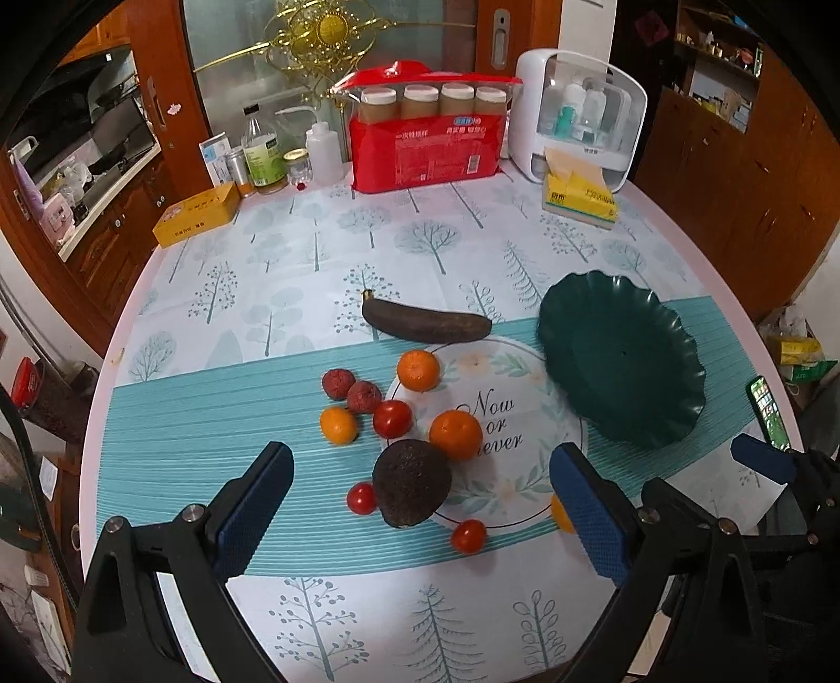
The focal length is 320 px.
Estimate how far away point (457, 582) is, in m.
0.214
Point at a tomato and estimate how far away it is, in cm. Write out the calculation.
Pixel: (392, 416)
Endpoints: (373, 419), (412, 419)
Size in the image = 412 - 373 = 39 px
Physical size ≈ 3.4 cm
Distance = focal length * physical size / size in the image = 320 * 3.4 / 39 = 27.9 cm
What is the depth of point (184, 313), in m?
0.373
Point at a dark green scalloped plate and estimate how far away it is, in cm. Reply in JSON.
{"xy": [622, 356], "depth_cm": 32.1}
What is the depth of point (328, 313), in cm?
36.5
